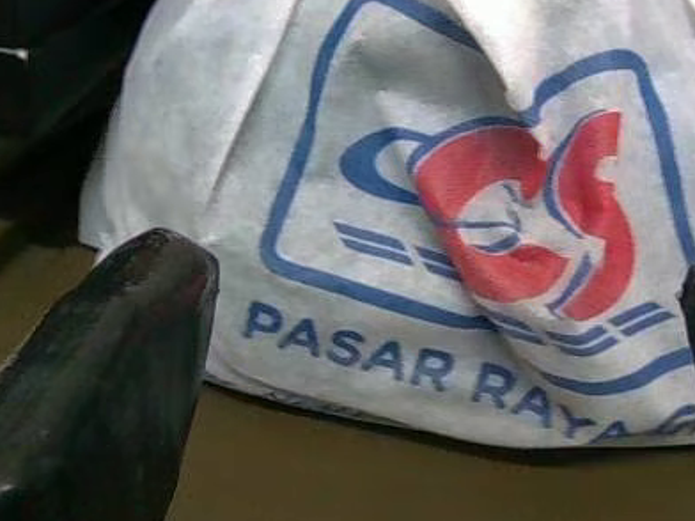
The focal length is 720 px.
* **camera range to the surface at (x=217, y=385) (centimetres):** 26.9
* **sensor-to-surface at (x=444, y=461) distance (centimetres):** 25.5
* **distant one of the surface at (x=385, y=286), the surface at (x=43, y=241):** surface at (x=43, y=241)
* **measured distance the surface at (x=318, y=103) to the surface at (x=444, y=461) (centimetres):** 13.1
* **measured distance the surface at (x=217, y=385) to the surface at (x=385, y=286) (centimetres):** 7.9
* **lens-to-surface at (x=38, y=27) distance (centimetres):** 25.0
